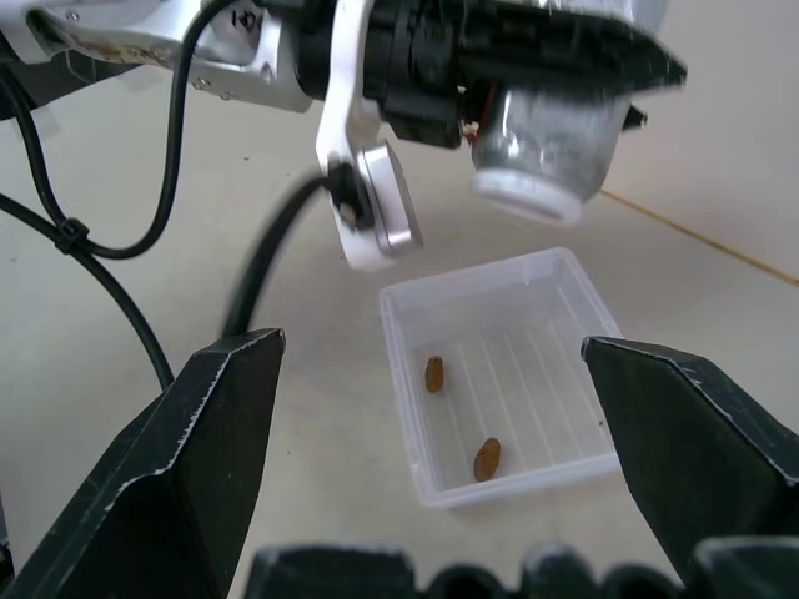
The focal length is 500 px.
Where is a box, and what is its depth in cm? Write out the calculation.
Position in the image: (508, 323)
Endpoints: (485, 265), (533, 488)
Size in pixels = sqrt((533 - 485)**2 + (488 - 265)**2) = 228 px
True size ~ 11.3 cm
Depth = focal length * true size / size in pixels = 500 * 11.3 / 228 = 24.8 cm
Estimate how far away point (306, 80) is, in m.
0.189
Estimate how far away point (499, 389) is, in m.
0.249
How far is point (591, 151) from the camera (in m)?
0.158
